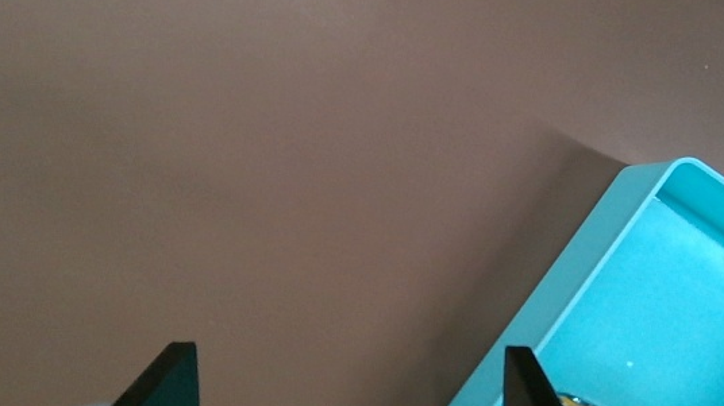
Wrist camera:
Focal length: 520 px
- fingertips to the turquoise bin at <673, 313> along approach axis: 11 inches
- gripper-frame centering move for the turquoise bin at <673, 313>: right by 11 inches, down by 4 inches
